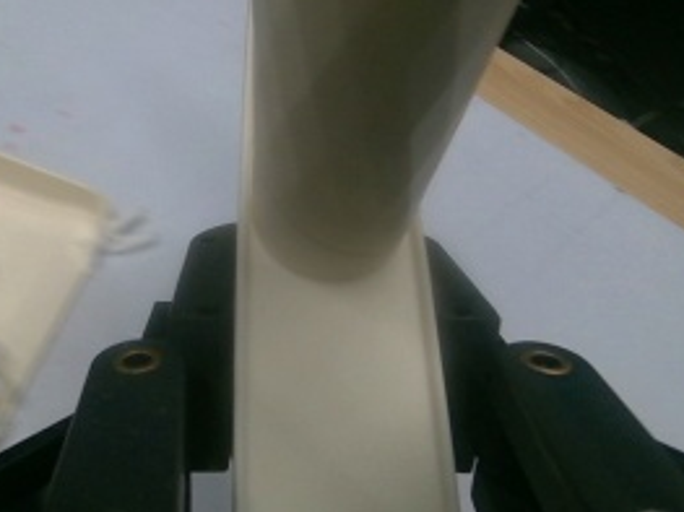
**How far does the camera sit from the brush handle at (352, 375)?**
7.7 cm

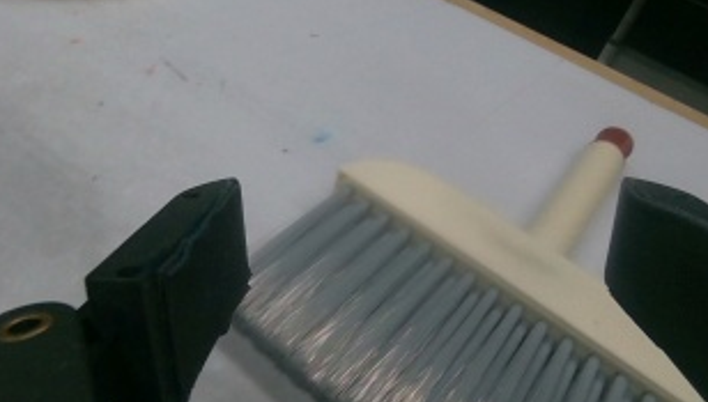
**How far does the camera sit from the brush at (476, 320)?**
16.4 cm

